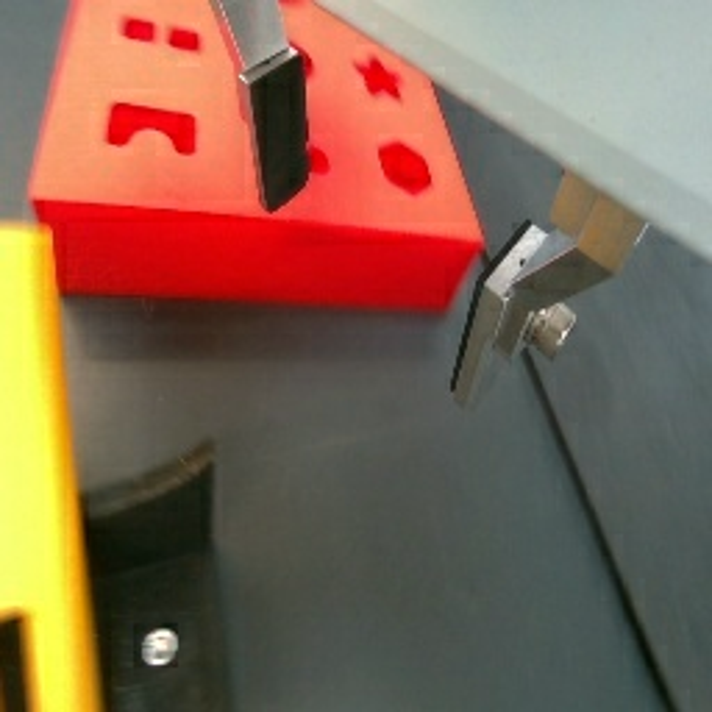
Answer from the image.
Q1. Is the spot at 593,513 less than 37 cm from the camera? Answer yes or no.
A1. Yes.

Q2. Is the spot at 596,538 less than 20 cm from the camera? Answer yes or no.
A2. No.

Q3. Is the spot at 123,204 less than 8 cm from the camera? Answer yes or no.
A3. No.

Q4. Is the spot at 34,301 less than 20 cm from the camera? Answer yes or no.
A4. Yes.

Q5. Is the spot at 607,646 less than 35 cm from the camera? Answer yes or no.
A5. Yes.

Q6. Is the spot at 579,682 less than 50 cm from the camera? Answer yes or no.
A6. Yes.

